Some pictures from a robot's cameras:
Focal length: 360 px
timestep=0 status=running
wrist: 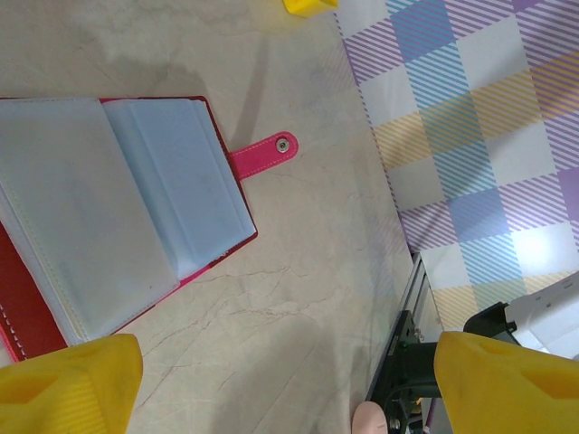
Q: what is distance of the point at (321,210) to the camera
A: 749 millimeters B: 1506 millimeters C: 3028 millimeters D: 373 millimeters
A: D
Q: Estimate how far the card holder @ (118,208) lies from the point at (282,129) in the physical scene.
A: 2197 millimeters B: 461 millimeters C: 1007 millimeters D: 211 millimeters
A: D
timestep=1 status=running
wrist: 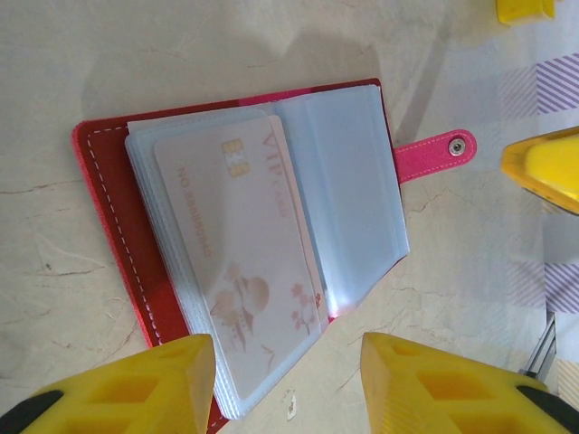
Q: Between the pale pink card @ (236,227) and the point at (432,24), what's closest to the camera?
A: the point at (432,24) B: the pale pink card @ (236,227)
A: B
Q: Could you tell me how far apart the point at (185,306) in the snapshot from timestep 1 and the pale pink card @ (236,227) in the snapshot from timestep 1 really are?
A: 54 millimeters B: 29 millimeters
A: B
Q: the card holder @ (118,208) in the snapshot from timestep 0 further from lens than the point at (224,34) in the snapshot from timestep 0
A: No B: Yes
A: A
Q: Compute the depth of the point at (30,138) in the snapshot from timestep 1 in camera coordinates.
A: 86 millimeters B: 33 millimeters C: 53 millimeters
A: A
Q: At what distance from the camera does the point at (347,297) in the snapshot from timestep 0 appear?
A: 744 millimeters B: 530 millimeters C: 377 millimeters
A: C
